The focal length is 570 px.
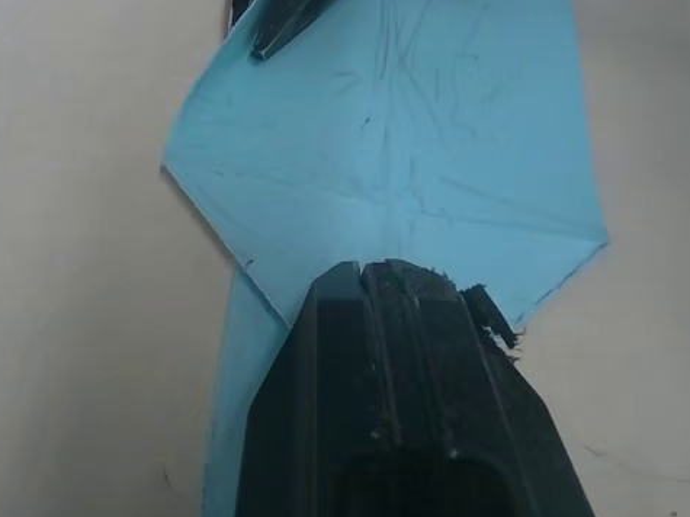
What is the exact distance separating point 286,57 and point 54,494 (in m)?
0.09

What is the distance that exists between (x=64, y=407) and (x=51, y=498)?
1.4cm

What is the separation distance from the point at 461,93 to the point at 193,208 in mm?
63

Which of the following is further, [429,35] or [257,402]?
[429,35]

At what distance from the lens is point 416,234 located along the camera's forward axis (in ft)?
0.35

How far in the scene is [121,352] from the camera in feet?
0.32

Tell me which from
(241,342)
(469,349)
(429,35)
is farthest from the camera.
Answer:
(429,35)

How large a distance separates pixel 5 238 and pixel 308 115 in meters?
0.06

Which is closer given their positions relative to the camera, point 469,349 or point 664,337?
point 469,349

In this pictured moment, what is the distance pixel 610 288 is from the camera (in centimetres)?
11.3

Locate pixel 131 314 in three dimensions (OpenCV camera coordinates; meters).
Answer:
(-0.037, 0.010, 0.099)

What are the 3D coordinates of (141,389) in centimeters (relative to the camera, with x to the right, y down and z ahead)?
(-3.4, 2.2, 9.5)

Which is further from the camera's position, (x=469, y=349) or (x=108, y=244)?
(x=108, y=244)

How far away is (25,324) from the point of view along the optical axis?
0.10 meters

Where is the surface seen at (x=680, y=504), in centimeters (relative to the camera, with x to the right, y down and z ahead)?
(5.6, 4.1, 9.7)

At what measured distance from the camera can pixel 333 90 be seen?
0.12 meters

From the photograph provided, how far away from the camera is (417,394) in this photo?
0.06 meters

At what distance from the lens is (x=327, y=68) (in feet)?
0.40

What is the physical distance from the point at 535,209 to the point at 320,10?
0.06 m

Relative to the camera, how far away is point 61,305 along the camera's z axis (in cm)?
9.9

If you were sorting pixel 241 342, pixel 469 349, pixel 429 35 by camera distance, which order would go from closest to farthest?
pixel 469 349
pixel 241 342
pixel 429 35

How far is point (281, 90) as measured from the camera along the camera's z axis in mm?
119

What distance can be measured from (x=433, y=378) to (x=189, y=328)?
5.0 cm
